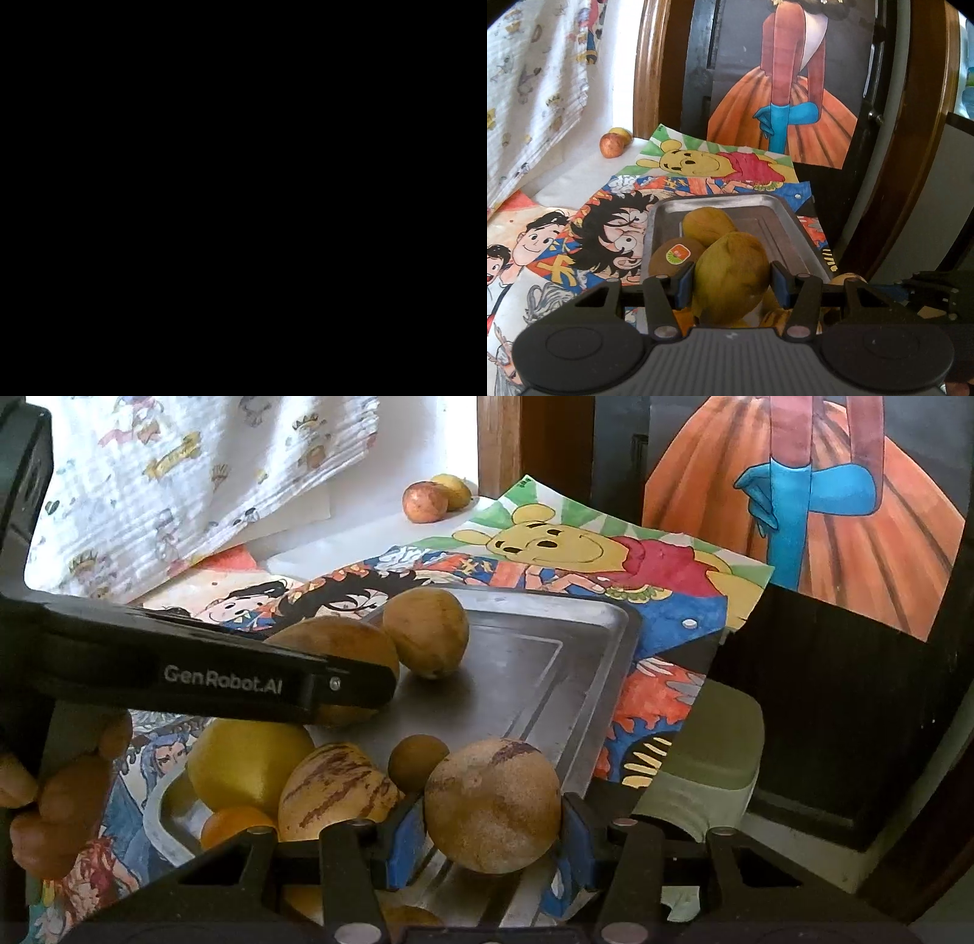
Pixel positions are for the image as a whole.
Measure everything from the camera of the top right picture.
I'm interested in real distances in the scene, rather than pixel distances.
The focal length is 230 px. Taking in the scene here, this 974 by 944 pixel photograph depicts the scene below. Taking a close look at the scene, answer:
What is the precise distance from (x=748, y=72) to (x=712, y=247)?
73.2 cm

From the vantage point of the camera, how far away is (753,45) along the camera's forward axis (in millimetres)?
613

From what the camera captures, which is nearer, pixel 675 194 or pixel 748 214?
pixel 748 214

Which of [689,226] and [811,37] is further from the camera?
[811,37]

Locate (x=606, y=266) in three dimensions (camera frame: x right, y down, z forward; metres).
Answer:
(-0.140, 0.062, 0.219)

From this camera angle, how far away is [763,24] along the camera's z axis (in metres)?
0.57

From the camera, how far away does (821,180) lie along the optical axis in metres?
0.93

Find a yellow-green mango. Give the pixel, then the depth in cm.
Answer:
(730, 277), 11.7 cm

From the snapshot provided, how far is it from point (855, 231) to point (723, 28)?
1.01 m

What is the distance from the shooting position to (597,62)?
1.240ft

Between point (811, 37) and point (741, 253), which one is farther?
point (811, 37)

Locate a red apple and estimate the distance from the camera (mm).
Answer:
[611,145], 445 mm

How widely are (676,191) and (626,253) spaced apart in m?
0.15

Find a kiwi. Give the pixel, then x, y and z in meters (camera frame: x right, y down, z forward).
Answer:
[676, 259], at (-0.049, 0.042, 0.188)

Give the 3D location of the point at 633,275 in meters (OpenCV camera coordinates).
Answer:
(-0.106, 0.068, 0.217)

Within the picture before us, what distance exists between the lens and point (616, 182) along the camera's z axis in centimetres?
37.4

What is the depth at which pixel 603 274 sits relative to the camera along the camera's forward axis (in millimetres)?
209

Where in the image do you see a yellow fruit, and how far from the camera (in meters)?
(621,134), 0.496 meters

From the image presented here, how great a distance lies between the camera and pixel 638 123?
0.54 m

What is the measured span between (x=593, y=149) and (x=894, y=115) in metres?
1.05

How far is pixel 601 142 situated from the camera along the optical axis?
1.450 feet
